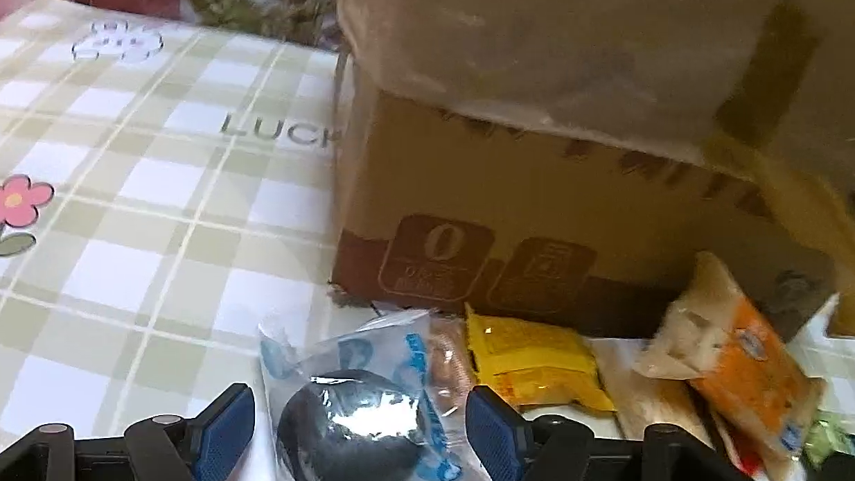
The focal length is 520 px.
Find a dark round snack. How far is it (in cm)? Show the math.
Pixel: (351, 431)
Opposite edges: (285, 407), (413, 469)
Size in pixels = sqrt((413 - 285)**2 + (469 - 407)**2) = 142 px
Real size ~ 4.4 cm
Depth = focal length * real size / size in pixels = 520 * 4.4 / 142 = 16.1 cm
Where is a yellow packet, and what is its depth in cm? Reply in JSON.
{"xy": [535, 365], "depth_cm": 19.1}
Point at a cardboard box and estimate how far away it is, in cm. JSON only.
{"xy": [455, 208], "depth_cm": 17.2}
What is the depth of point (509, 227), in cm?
17.7
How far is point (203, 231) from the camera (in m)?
0.221
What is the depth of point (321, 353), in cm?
17.3
